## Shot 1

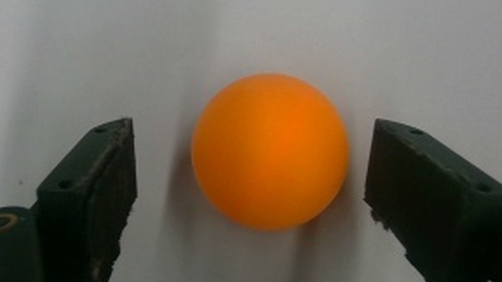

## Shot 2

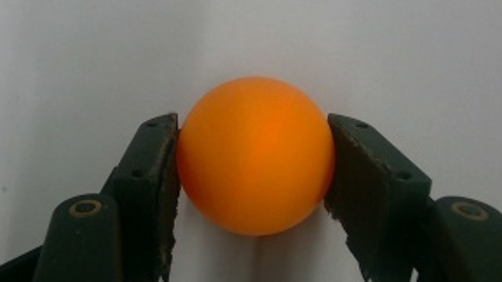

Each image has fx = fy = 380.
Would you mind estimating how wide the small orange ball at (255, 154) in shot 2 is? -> Approximately 3.3cm.
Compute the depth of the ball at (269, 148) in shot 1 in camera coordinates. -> Approximately 8.4cm.
